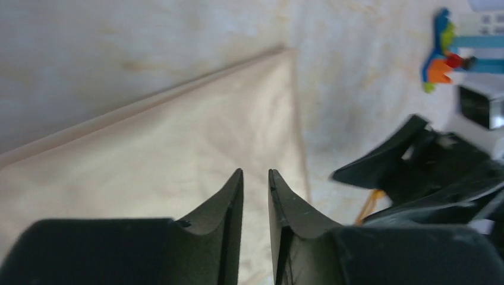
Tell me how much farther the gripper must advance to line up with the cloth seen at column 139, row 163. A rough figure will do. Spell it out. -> One inch
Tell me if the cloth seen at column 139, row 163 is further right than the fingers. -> No
